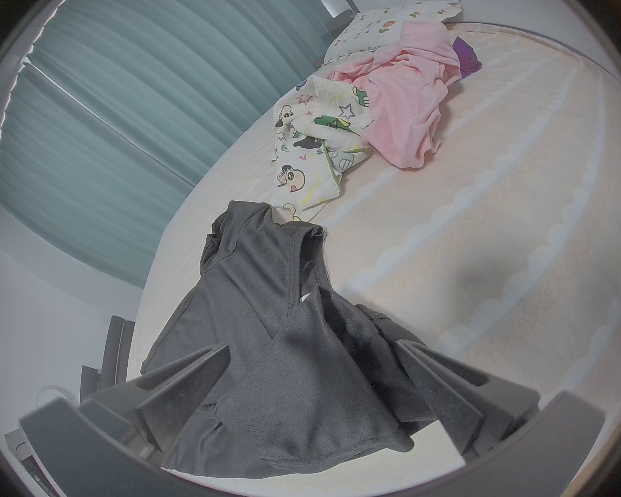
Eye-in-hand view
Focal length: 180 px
**Question:** Compute the depth of the spot at pixel (191, 290) in camera coordinates. Reply in plain English.
**Answer:** Seen from the camera, the spot at pixel (191, 290) lies at a depth of 308 mm.

**Question:** how far the spot at pixel (294, 193) from the spot at pixel (201, 233)
Reply in plain English.
**Answer:** The distance separating the spot at pixel (294, 193) and the spot at pixel (201, 233) is roughly 364 mm.

**Question:** I'd like to know which is nearer the camera: the spot at pixel (289, 267) or the spot at pixel (149, 217). Reply in plain English.
**Answer:** Of the spot at pixel (289, 267) and the spot at pixel (149, 217), nearest the camera position is the spot at pixel (289, 267).

**Question:** Compute the depth of the spot at pixel (253, 252) in camera coordinates. Reply in plain English.
**Answer:** Measured from the camera, the spot at pixel (253, 252) is 214 mm away.

